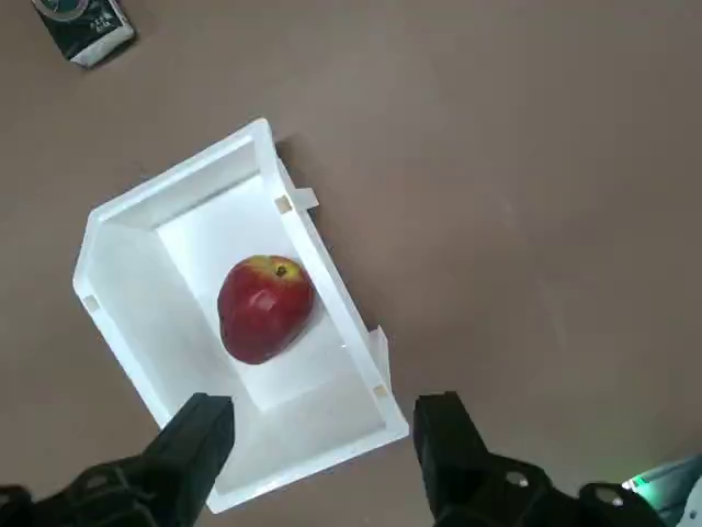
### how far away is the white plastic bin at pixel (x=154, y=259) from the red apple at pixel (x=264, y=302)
0.113 meters

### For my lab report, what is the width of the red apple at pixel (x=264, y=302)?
0.068 meters

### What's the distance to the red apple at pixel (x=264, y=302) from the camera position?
0.310 meters

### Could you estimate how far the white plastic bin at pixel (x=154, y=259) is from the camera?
0.350 meters

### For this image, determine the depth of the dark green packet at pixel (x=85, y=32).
0.324 meters

